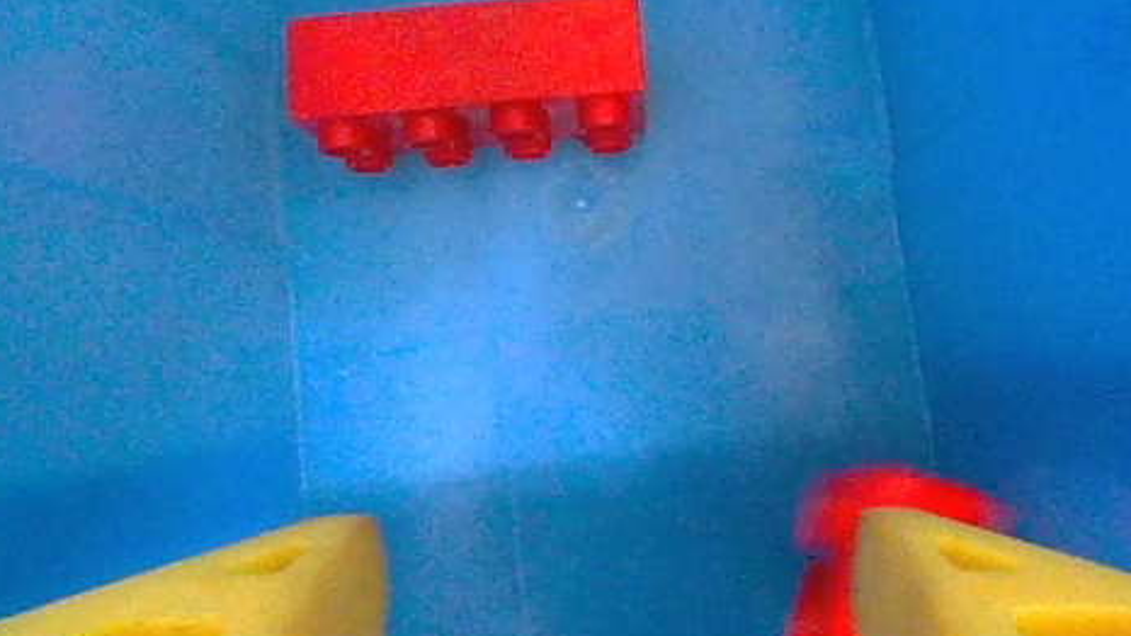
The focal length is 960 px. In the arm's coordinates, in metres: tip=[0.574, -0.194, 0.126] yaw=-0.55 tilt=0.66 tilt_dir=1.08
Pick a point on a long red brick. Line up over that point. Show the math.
Long red brick: pixel (467, 74)
Where the gripper would land: (637, 491)
Offset right in the image ~ -0.029 m
Offset up in the image ~ 0.074 m
Image right, in the arm's axes = (cos(yaw), sin(yaw)) = (cos(-0.55), sin(-0.55)) = (0.853, -0.523)
Image up, in the arm's axes = (-sin(yaw), cos(yaw)) = (0.523, 0.853)
Move = offset right * image right + offset up * image up = -0.029 * (0.853, -0.523) + 0.074 * (0.523, 0.853) = (0.014, 0.078) m
Target = tip + move = (0.574, -0.194) + (0.014, 0.078) = (0.588, -0.116) m
Length of the move = sqrt(0.014**2 + 0.078**2) = 0.079 m
Lined up already (within 0.02 m)? 0.079 >= 0.02, so no
